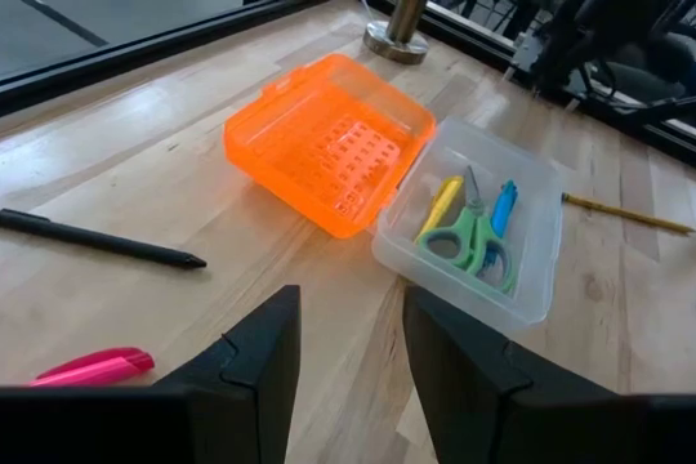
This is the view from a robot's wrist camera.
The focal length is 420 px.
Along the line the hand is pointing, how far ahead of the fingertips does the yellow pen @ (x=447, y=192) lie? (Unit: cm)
Estimated 27.1 centimetres.
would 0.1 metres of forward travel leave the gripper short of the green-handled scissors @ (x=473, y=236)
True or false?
true
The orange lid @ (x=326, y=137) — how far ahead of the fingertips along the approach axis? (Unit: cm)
It's 31.2 centimetres.
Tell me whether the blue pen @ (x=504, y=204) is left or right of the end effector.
Right for the blue pen @ (x=504, y=204).
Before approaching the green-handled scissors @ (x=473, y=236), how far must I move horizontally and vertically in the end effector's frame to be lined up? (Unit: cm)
You'd move 11.4 centimetres right and 6.1 centimetres down.
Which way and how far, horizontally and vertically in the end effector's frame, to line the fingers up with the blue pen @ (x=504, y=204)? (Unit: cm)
Shift 16.3 centimetres right and 5.1 centimetres down.
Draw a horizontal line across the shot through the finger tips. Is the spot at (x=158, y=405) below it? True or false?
True.
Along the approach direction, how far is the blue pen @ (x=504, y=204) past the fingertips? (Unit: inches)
11.2 inches along the approach axis.
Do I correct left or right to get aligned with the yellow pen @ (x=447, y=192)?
From what I can see, right.
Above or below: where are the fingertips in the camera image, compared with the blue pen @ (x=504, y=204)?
In the camera image, the fingertips are below the blue pen @ (x=504, y=204).
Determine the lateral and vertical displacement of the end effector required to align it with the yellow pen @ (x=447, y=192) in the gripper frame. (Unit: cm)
You'd move 10.4 centimetres right and 3.7 centimetres down.
